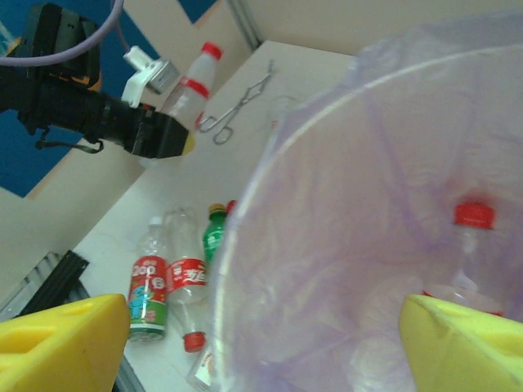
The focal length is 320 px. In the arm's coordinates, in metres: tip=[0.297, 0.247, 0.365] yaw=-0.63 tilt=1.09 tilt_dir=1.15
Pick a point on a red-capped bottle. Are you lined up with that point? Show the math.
Red-capped bottle: pixel (473, 246)
Going straight down, the gripper lands at: (374, 380)
Gap right in the image ~ 0.113 m
Gap up in the image ~ 0.095 m
Image right, in the arm's axes = (cos(yaw), sin(yaw)) = (cos(-0.63), sin(-0.63)) = (0.808, -0.589)
Image up, in the arm's axes = (-sin(yaw), cos(yaw)) = (0.589, 0.808)
Move = gap right * image right + gap up * image up = 0.113 * (0.808, -0.589) + 0.095 * (0.589, 0.808) = (0.147, 0.010) m
New position = tip + move = (0.297, 0.247) + (0.147, 0.010) = (0.444, 0.257) m
Length of the move = sqrt(0.147**2 + 0.010**2) = 0.147 m
Lined up (within 0.02 m)? 0.147 >= 0.02, so no
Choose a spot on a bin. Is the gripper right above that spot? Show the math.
Bin: pixel (326, 212)
Going straight down, the gripper lands at: (374, 380)
Gap right in the image ~ 0.001 m
Gap up in the image ~ 0.109 m
Image right, in the arm's axes = (cos(yaw), sin(yaw)) = (cos(-0.63), sin(-0.63)) = (0.808, -0.589)
Image up, in the arm's axes = (-sin(yaw), cos(yaw)) = (0.589, 0.808)
Move = gap right * image right + gap up * image up = 0.001 * (0.808, -0.589) + 0.109 * (0.589, 0.808) = (0.065, 0.087) m
New position = tip + move = (0.297, 0.247) + (0.065, 0.087) = (0.362, 0.334) m
Length of the move = sqrt(0.065**2 + 0.087**2) = 0.109 m
Lined up (within 0.02 m)? 0.109 >= 0.02, so no
